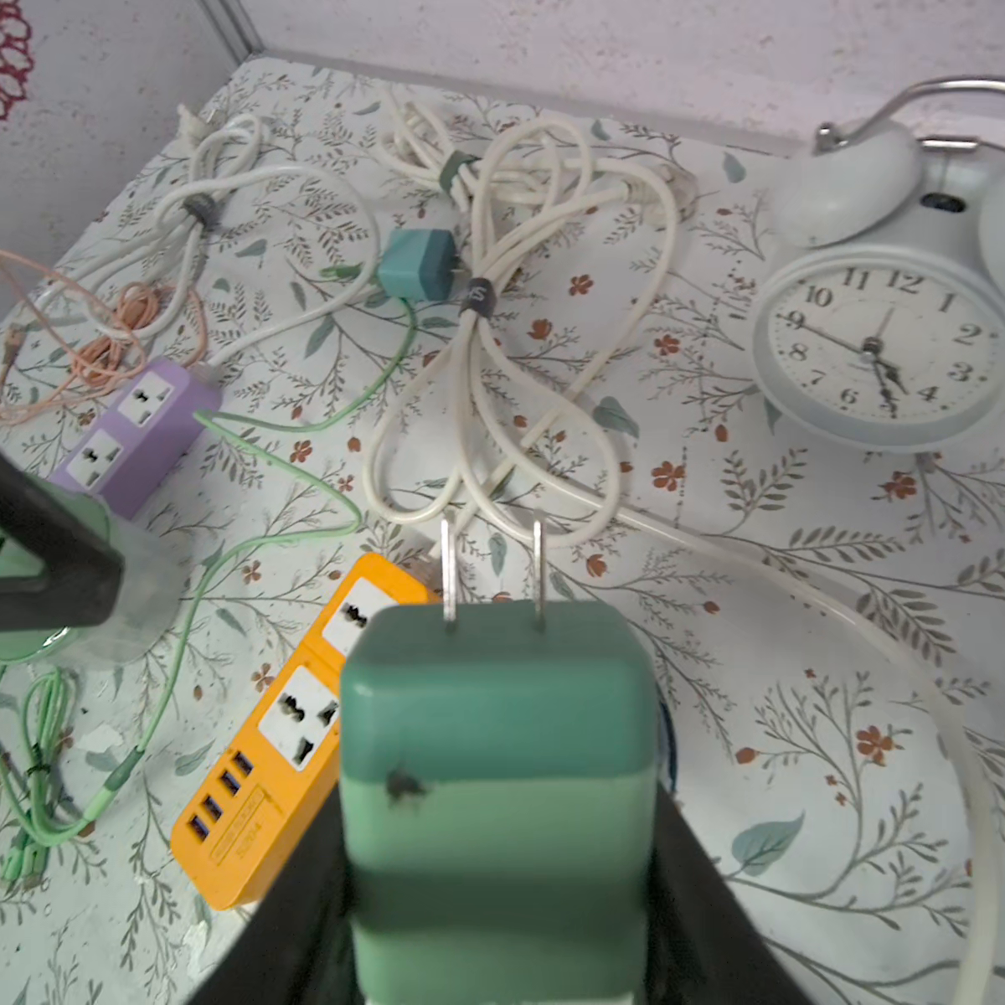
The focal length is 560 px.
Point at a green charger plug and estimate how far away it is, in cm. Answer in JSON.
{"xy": [498, 727], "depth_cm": 7.2}
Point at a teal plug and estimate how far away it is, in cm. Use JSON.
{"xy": [420, 256], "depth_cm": 38.1}
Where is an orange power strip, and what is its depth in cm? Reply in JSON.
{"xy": [241, 825], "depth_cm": 25.8}
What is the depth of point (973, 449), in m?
0.27
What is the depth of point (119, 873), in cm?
29.5
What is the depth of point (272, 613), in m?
0.33
